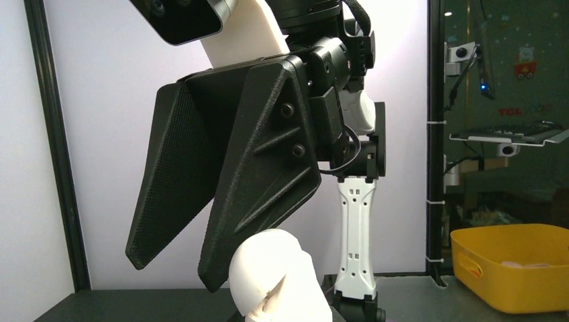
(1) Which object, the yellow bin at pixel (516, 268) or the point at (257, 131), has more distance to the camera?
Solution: The yellow bin at pixel (516, 268)
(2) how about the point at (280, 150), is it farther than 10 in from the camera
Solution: No
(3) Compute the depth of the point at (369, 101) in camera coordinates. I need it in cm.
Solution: 44.2 cm
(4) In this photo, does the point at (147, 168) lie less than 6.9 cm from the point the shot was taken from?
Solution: No
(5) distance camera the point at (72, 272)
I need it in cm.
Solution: 84.3 cm
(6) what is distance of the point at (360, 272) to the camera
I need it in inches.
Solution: 18.4 in
